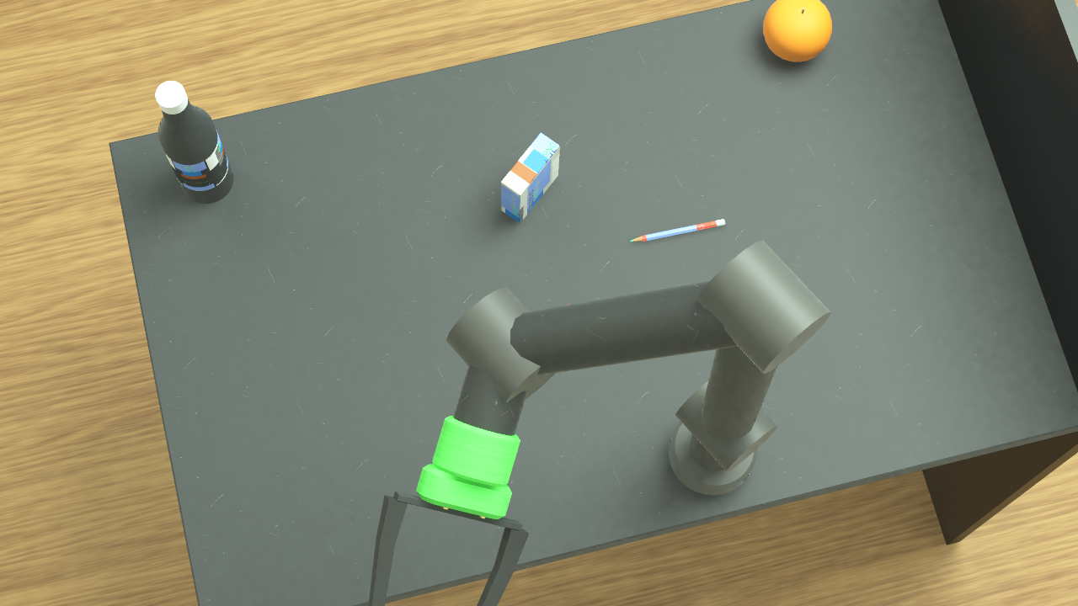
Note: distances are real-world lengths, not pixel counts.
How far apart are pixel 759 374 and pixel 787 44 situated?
2.148 ft

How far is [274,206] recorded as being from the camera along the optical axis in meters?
2.017

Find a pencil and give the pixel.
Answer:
(680,231)

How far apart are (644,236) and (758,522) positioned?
2.464 feet

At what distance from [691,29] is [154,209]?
2.158 feet

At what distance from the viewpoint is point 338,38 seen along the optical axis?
9.325ft

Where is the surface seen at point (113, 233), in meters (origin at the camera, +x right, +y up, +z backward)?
(-0.655, 0.107, -2.734)

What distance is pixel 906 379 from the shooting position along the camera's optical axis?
196.5 cm

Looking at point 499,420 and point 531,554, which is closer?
point 499,420

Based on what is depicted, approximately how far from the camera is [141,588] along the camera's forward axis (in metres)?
2.566

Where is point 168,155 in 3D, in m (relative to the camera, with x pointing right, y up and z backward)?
(-0.397, 0.158, -1.904)

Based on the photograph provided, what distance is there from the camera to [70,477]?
261.5cm

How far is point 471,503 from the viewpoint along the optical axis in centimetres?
149.9

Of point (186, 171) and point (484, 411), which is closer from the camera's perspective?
point (484, 411)

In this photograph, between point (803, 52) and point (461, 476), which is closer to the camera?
point (461, 476)

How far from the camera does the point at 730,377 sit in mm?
1518

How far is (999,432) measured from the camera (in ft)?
6.390

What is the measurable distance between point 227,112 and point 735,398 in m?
1.444
